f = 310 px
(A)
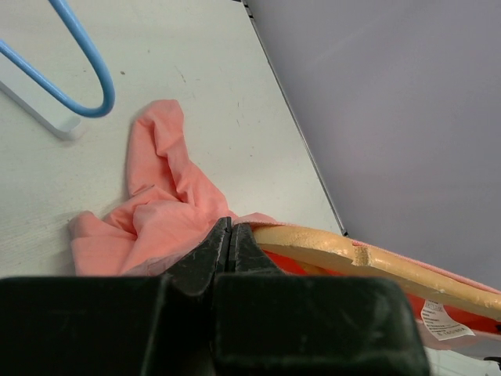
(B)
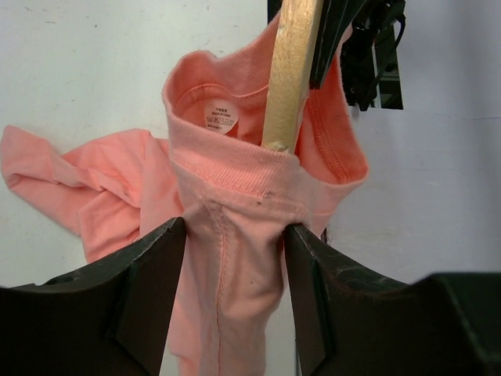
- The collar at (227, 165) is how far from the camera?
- 12.5 centimetres
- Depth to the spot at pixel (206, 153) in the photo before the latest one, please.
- 53.3 centimetres
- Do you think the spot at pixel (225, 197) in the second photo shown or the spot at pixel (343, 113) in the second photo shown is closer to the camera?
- the spot at pixel (225, 197) in the second photo shown
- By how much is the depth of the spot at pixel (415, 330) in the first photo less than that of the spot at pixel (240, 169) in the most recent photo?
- 9.2 centimetres
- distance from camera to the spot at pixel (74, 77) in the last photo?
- 44.7 centimetres
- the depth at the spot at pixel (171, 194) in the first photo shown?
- 44.1 centimetres
